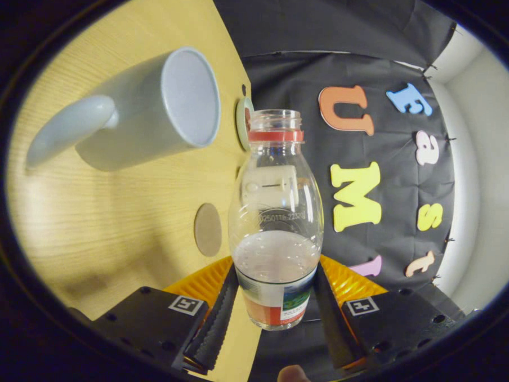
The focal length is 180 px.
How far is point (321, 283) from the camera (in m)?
0.103
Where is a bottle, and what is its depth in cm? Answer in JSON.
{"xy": [276, 209], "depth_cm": 9.6}
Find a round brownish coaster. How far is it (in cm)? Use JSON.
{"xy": [209, 230], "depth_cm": 29.8}
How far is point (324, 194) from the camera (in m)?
0.829
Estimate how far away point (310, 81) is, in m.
0.841
